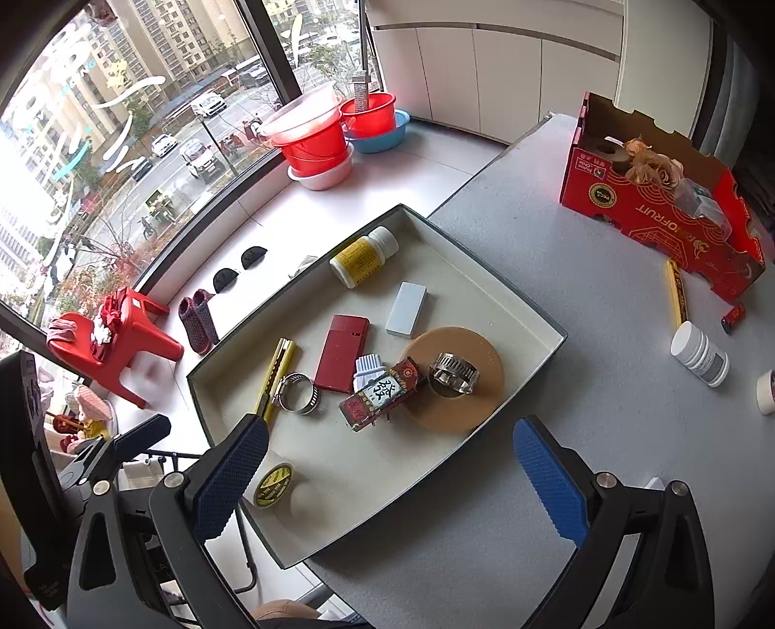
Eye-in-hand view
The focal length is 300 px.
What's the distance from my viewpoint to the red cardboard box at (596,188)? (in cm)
It's roughly 24.5 centimeters from the lens.
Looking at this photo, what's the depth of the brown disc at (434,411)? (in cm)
It's 21.4 centimeters away.
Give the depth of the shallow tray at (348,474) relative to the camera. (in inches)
8.6 inches.
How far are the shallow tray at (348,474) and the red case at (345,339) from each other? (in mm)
That's roughly 115 millimeters.
